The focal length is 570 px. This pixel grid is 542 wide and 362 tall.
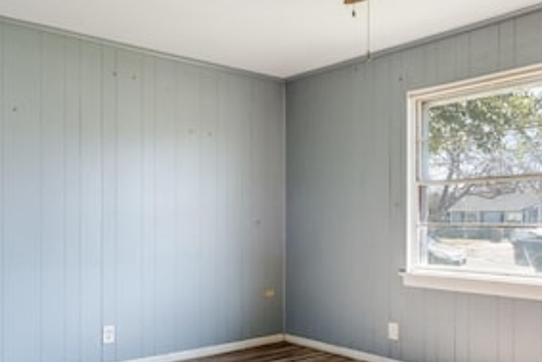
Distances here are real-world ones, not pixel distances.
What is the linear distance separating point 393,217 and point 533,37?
1.58 m

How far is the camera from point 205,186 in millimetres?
4864

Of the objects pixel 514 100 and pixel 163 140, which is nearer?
pixel 514 100

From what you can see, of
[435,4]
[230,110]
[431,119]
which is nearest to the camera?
[435,4]

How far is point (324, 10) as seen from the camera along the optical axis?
12.1 feet

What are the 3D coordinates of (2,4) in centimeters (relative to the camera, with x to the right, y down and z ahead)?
(-165, -107, 369)

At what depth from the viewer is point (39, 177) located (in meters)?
3.99

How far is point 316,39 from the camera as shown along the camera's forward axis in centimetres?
426

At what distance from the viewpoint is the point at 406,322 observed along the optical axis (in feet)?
13.8

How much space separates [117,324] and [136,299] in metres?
0.24

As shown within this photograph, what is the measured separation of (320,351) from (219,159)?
189cm

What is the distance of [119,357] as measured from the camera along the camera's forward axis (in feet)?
13.9

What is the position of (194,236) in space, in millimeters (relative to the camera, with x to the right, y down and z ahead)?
(-636, 478, 4765)

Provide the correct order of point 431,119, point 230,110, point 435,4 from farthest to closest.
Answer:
point 230,110
point 431,119
point 435,4

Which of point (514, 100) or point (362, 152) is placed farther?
point (362, 152)

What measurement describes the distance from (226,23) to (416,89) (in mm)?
1464

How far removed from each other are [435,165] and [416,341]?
133cm

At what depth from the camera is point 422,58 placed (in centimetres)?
425

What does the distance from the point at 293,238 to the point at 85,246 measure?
75.6 inches

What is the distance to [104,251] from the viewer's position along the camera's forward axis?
13.9 ft

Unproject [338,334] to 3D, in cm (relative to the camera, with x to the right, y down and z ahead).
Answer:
(58, 133, 478)

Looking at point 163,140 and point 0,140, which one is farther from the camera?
point 163,140

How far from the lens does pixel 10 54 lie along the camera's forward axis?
3934 mm
